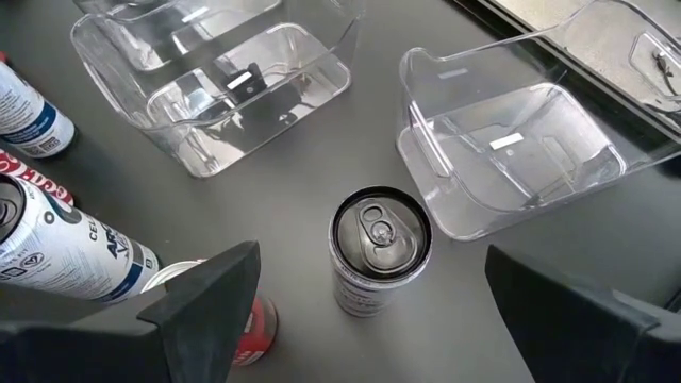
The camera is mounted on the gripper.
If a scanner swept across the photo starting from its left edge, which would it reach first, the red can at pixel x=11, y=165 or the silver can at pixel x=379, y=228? The red can.
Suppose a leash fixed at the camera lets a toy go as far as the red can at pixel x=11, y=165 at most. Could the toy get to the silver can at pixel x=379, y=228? Yes.
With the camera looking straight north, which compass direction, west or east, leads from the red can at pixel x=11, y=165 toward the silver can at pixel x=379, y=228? East.
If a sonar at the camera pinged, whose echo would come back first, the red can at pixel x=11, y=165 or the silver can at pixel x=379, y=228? The silver can.
